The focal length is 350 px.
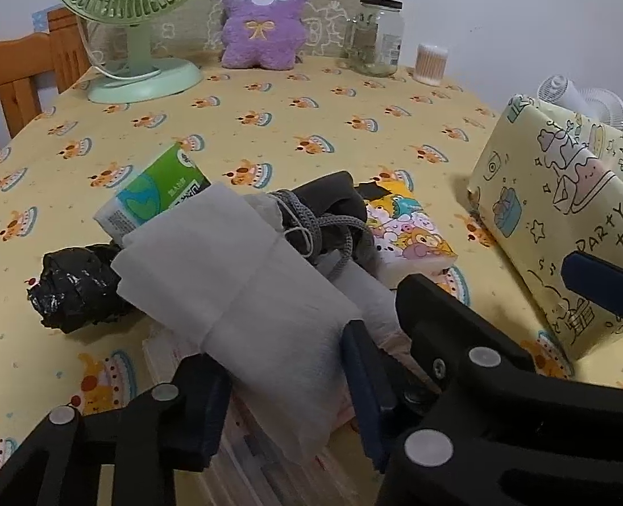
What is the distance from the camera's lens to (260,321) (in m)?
0.10

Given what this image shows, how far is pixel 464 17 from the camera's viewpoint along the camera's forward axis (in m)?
0.57

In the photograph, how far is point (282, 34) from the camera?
466mm

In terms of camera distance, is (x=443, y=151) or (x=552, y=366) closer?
(x=552, y=366)

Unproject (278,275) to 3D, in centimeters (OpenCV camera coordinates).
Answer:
(-1.1, 0.7, 11.3)

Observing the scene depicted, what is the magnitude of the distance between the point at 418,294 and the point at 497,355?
0.04 metres

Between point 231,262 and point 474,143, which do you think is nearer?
point 231,262

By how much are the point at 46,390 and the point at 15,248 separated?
0.12m

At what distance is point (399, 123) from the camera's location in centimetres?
37.8

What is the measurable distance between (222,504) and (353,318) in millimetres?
86

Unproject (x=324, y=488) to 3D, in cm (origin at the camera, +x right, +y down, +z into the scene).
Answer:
(0.6, 9.0, 11.2)

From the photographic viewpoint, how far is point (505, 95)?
712mm

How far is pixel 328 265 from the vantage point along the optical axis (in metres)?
0.17

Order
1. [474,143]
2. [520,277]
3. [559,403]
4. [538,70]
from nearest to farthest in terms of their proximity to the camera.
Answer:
[559,403] → [520,277] → [474,143] → [538,70]

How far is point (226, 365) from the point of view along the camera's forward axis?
0.306 ft

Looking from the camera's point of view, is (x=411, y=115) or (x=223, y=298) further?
(x=411, y=115)

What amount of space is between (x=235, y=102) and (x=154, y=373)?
0.34 meters

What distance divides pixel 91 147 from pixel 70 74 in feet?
1.27

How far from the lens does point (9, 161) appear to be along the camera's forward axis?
255 mm

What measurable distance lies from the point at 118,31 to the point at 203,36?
168 mm

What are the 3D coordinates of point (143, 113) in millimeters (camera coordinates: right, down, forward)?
(-191, -159, 346)

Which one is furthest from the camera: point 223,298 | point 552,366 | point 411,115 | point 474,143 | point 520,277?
point 411,115

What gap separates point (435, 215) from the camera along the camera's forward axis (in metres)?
0.25
